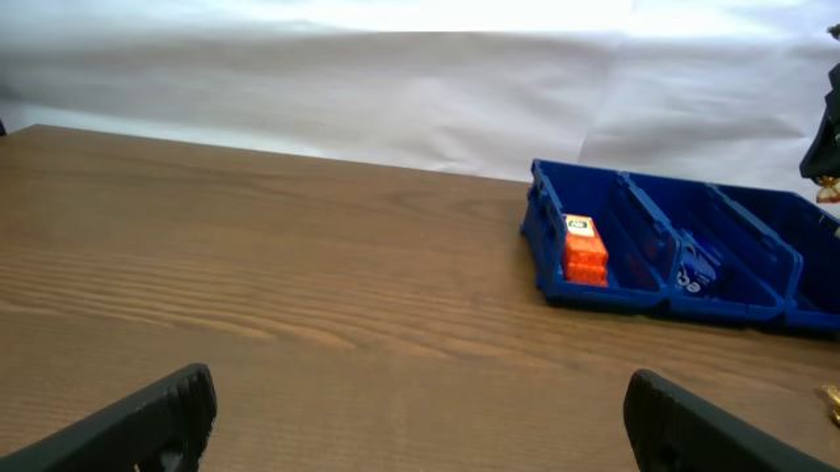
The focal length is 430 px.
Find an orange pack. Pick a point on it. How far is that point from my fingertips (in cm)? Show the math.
Where the fingertips would meet: at (412, 394), depth ≈ 9.6 cm
Orange pack: at (584, 251), depth ≈ 39.4 cm
Forward = object depth − fingertip depth = 39.4 − 9.6 = 29.8 cm
Right of the fingertips ≈ 16.1 cm
Down from the fingertips ≈ -2.3 cm
Distance = √(forward² + right² + down²) = √(29.8² + 16.1² + (-2.3)²) = 33.9 cm
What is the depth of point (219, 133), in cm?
61.6
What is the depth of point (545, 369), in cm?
32.5
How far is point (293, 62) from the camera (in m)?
0.554
